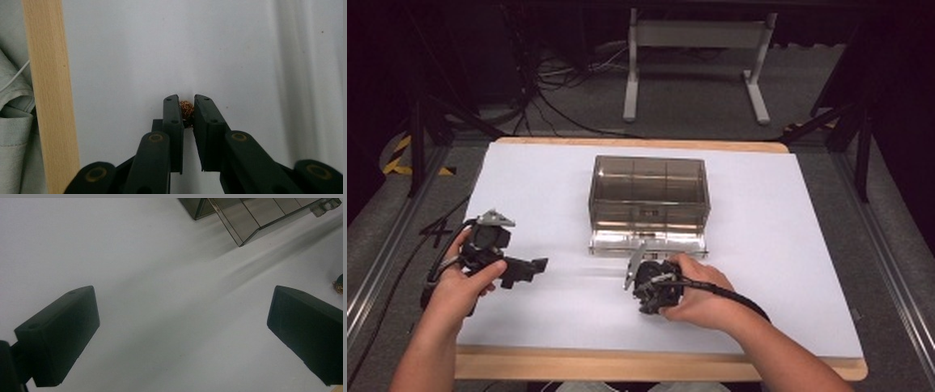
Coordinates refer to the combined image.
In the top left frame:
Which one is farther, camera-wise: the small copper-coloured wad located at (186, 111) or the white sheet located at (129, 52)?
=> The more distant is the white sheet.
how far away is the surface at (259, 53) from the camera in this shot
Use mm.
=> 111 mm.
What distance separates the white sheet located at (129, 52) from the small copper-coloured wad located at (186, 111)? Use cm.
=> About 5.5 cm apart.
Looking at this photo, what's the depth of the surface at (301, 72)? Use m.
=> Looks like 0.110 m.
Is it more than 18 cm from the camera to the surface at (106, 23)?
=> No
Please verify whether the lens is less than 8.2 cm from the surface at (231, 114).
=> No
